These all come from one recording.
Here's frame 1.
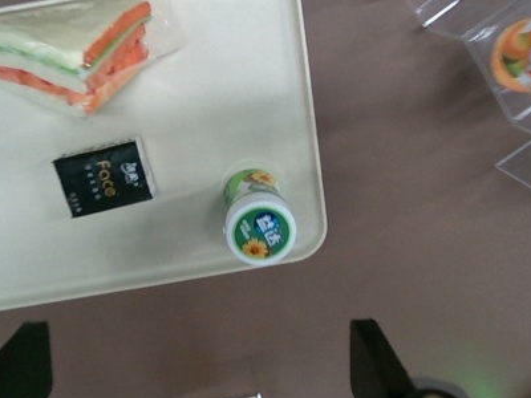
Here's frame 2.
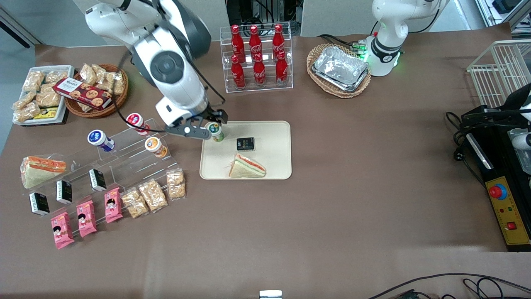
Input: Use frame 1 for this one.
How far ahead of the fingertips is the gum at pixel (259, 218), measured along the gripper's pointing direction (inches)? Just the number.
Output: 9.1
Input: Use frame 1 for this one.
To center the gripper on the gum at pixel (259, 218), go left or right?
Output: right
